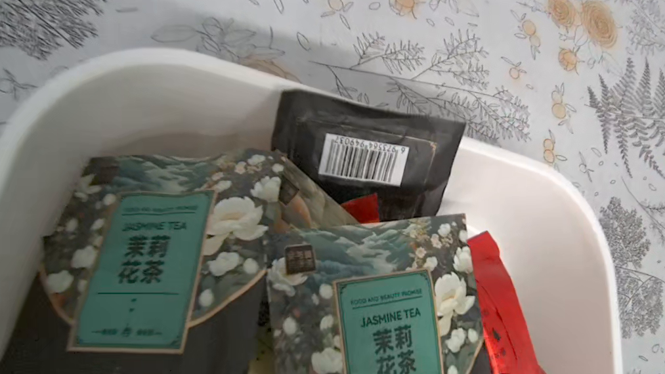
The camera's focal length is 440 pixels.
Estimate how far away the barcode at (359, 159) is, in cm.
17.8
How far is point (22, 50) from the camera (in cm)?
18.2
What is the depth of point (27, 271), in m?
0.142
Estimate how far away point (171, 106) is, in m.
0.163
